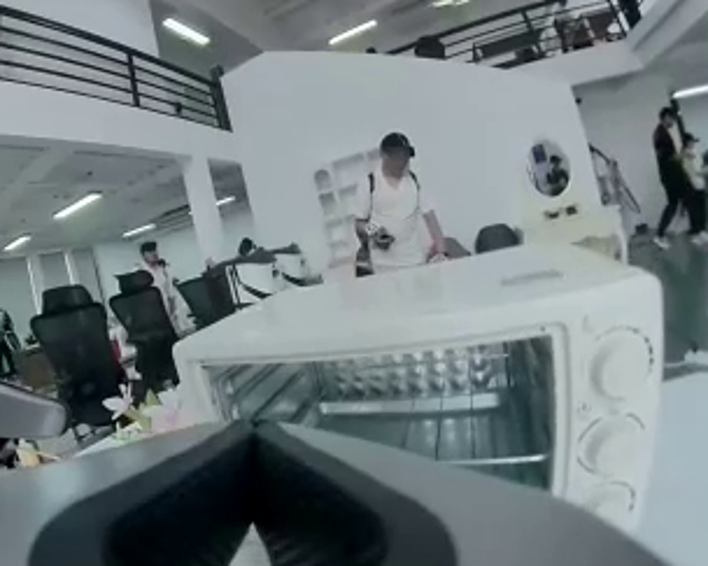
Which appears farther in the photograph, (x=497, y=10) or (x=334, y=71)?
(x=497, y=10)

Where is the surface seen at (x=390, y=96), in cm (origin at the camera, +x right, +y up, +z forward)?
(47.5, 203.2, 367.5)

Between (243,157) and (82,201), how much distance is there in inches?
90.63

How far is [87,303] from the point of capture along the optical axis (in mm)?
1859

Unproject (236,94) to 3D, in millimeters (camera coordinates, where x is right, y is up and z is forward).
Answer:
(-1506, 2602, 4220)

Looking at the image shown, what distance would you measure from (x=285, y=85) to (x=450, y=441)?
4510 millimetres

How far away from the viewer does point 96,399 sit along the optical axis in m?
1.744

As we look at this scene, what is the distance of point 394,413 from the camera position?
1.670 feet

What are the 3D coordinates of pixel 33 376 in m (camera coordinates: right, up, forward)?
(-4.154, -1.390, 3.396)

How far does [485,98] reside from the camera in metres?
3.487

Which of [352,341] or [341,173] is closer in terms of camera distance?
[352,341]

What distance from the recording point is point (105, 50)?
2675 millimetres

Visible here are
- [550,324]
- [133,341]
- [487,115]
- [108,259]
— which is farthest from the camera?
[108,259]

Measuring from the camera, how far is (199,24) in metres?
4.675

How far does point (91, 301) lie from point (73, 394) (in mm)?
632

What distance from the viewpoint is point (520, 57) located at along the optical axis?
478.4cm

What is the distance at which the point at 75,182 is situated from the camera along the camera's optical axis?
3.517 meters

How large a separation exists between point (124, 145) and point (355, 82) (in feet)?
8.637

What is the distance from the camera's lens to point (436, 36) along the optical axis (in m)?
4.893

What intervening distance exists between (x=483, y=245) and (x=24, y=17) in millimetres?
4913

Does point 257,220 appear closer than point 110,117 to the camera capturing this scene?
No

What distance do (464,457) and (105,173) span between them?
4914 mm

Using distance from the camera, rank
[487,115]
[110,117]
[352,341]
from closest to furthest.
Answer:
1. [352,341]
2. [110,117]
3. [487,115]
